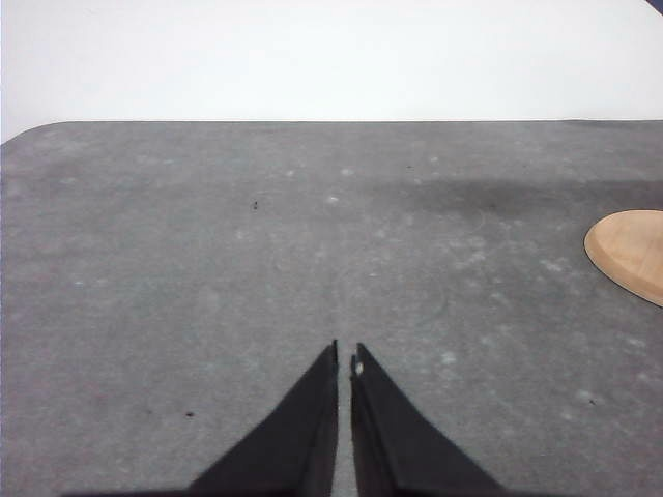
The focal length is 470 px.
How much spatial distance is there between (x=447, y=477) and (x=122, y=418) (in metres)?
0.230

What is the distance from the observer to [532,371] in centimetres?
28.4

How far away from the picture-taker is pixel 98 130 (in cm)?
65.7

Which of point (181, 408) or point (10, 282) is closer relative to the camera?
point (181, 408)

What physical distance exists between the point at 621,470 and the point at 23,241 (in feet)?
1.501

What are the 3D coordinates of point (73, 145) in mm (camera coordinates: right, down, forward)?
(-350, -132, 610)

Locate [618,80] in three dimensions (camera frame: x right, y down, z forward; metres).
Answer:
(0.407, -0.249, 0.702)

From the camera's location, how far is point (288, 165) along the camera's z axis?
1.837 ft

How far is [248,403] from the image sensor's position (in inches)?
10.24

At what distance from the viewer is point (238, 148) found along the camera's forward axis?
0.604 m

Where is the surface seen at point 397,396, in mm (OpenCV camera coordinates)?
(11, 31, 99)

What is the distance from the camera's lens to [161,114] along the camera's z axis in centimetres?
69.2

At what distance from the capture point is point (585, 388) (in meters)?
0.273

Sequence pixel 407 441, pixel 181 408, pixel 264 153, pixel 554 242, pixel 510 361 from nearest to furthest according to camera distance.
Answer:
pixel 407 441, pixel 181 408, pixel 510 361, pixel 554 242, pixel 264 153

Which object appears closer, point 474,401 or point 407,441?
point 407,441

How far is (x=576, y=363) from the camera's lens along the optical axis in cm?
28.9

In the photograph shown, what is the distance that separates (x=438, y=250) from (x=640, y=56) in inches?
20.94

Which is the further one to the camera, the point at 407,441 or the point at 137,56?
the point at 137,56

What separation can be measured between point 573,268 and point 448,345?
14.8 cm

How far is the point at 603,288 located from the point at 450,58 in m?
0.440

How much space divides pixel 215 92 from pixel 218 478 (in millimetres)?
682

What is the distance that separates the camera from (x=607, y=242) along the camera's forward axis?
392mm

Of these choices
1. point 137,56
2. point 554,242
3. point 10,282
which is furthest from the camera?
point 137,56
